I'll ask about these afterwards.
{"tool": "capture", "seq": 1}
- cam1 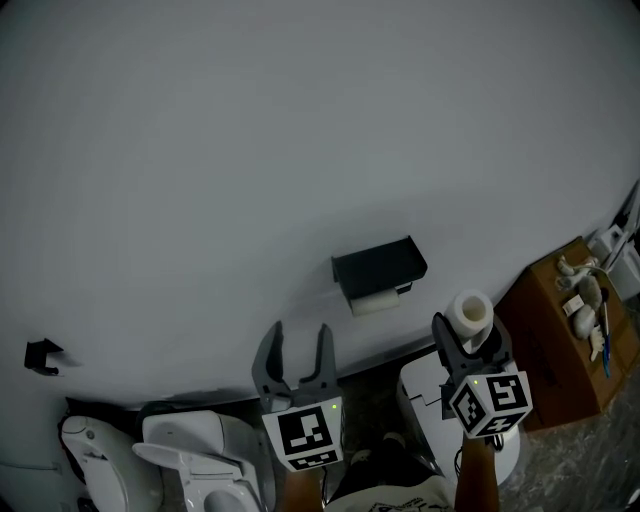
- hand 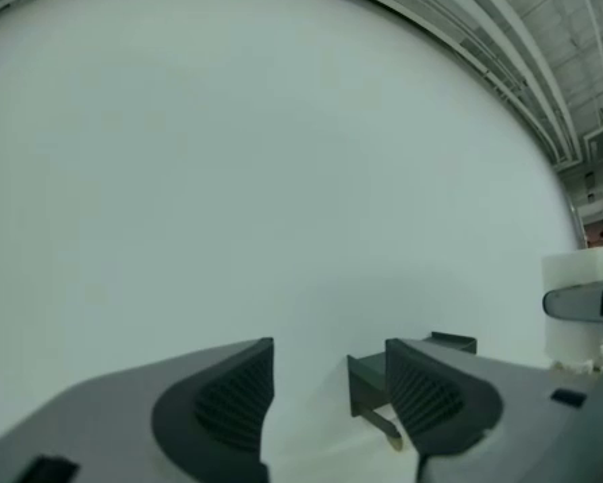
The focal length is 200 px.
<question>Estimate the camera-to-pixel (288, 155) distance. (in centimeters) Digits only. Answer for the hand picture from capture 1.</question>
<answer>30.3</answer>
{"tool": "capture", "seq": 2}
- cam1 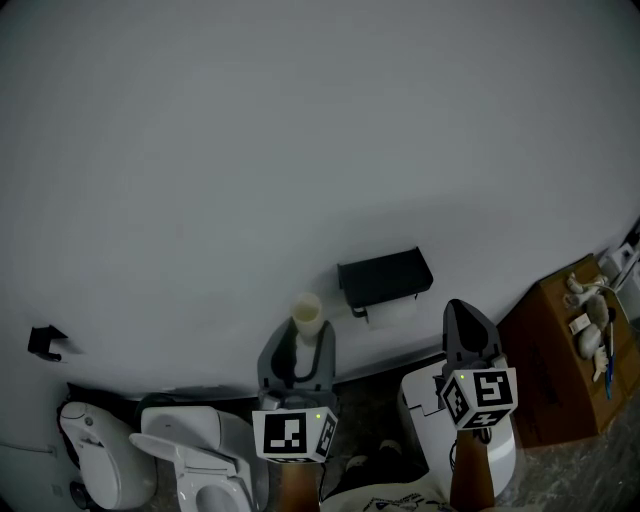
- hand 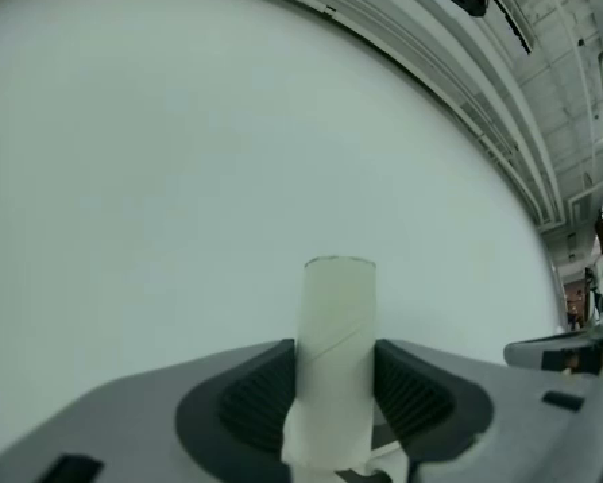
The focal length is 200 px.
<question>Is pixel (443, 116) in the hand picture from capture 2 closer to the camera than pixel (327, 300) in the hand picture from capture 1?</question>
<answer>No</answer>
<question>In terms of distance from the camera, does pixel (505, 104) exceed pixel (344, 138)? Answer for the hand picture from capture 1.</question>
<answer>Yes</answer>
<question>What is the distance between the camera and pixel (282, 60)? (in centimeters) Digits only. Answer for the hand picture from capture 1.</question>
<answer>36.1</answer>
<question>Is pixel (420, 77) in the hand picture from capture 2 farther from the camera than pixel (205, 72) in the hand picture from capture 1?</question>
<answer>Yes</answer>
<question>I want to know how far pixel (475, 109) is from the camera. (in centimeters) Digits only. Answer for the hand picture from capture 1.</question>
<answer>65.2</answer>
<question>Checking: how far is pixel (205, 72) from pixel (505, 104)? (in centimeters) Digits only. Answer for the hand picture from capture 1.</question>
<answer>222.3</answer>
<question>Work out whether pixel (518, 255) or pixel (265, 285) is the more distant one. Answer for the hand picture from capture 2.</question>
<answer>pixel (518, 255)</answer>
